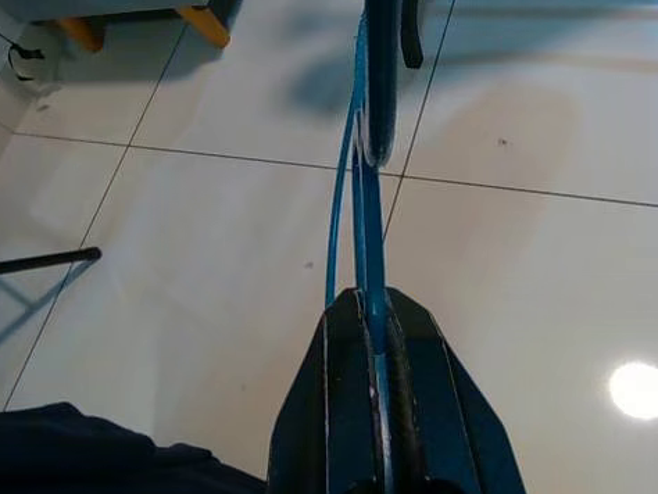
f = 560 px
<question>Where along the depth axis is pixel (x=469, y=71), counting from the camera?</question>
<answer>I'd say 0.917 meters.</answer>
<question>Does pixel (x=263, y=287) appear closer to the camera than pixel (x=34, y=113) in this picture? Reply YES or NO.</question>
<answer>YES</answer>
<question>Is pixel (x=539, y=124) further away from the camera than pixel (x=608, y=330)? Reply YES or NO.</question>
<answer>YES</answer>
<question>dist pixel (x=34, y=113) to pixel (x=539, y=124)?</question>
<answer>Straight line: 1.106 meters.</answer>
<question>What's the distance from my viewpoint to pixel (x=635, y=47)?</question>
<answer>Around 0.843 meters.</answer>
<question>How far off is pixel (x=544, y=307) from whoever took this picture?</question>
<answer>About 0.756 meters from the camera.</answer>
<question>Give an estimate of the distance between pixel (x=544, y=307) and pixel (x=635, y=47).</question>
<answer>roughly 0.432 meters</answer>
